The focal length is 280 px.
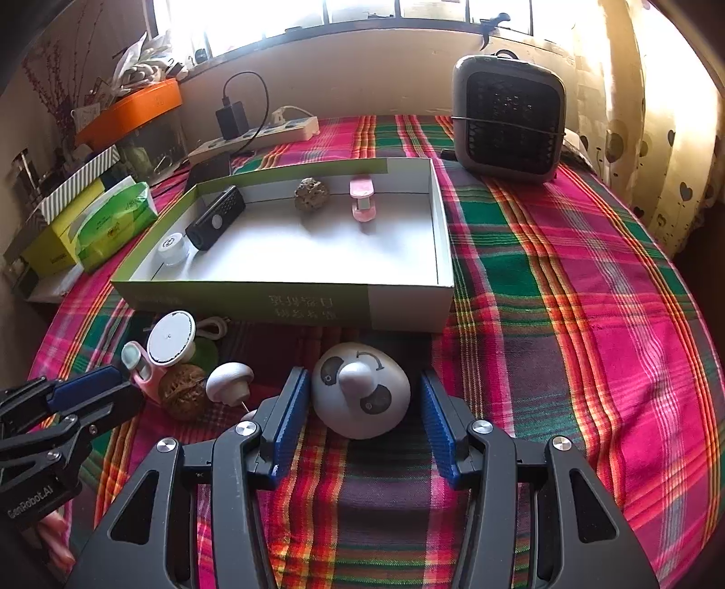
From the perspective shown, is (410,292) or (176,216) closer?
(410,292)

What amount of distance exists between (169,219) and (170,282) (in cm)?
12.3

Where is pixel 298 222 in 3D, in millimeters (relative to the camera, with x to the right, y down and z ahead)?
(-52, -68, 220)

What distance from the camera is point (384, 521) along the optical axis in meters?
0.087

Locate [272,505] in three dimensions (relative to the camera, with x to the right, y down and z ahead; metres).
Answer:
(-0.039, 0.088, 0.094)

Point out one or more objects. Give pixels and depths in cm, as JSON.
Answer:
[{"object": "white panda toy", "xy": [360, 390], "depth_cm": 10.4}, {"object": "grey heater", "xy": [510, 118], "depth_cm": 19.2}, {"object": "walnut", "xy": [184, 392], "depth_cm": 11.1}, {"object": "white mushroom toy", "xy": [229, 381], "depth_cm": 11.3}, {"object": "green-and-white box", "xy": [408, 308], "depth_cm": 12.8}]

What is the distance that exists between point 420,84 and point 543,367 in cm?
55.7

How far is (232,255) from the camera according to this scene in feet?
0.666

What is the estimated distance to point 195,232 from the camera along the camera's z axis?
20.0cm

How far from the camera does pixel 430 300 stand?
0.399 ft

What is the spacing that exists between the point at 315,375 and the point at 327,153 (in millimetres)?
302

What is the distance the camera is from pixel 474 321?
142 millimetres

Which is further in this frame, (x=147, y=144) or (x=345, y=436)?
(x=147, y=144)

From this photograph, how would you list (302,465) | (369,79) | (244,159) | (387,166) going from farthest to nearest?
(369,79) → (244,159) → (387,166) → (302,465)

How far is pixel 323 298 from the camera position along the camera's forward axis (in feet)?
0.428

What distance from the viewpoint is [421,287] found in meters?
0.116

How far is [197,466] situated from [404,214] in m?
0.206

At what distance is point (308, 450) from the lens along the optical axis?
0.362 ft
